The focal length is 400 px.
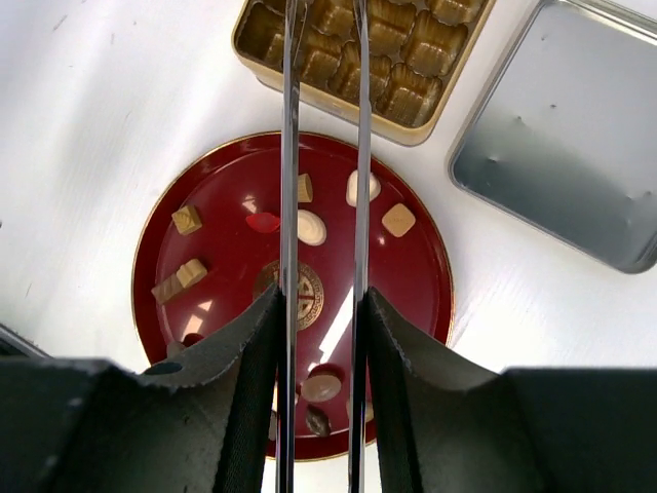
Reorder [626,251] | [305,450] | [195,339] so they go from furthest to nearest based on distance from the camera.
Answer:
[195,339]
[305,450]
[626,251]

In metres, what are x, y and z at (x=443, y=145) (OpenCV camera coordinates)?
(0.101, -0.090, 0.357)

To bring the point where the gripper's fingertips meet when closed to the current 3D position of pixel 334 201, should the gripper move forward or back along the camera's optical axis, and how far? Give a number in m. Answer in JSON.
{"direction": "forward", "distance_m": 0.223}

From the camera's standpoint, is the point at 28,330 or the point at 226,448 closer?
the point at 226,448

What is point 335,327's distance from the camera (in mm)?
377

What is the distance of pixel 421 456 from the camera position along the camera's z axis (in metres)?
0.061

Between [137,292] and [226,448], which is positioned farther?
[137,292]

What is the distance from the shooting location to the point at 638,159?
1.086 ft

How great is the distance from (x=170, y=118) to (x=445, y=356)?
0.396 meters

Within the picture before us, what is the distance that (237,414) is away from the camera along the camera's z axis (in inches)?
2.71

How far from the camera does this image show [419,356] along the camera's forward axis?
8.3 centimetres

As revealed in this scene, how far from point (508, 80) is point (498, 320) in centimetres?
21.0

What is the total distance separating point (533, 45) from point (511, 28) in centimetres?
2.4

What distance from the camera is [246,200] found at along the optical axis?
0.386m

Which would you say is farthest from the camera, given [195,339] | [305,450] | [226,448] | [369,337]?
[195,339]

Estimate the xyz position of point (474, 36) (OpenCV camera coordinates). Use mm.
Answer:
(108, -157, 298)

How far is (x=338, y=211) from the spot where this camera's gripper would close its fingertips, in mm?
228

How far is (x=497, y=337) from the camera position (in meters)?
0.356

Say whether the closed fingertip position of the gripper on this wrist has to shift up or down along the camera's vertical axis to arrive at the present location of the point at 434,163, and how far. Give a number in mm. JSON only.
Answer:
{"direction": "up", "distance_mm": 91}

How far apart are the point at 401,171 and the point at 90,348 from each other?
1.221 ft

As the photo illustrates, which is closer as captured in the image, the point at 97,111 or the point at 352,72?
the point at 352,72

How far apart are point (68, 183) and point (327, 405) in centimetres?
35.4

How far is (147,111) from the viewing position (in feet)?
1.326

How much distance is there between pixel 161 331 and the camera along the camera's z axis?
405 millimetres

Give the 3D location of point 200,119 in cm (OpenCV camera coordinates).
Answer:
(-12.8, -12.5, 39.5)

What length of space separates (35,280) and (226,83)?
29.9cm

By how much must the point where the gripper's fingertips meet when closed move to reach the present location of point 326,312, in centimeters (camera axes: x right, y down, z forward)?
(0.0, 4.5, 22.8)
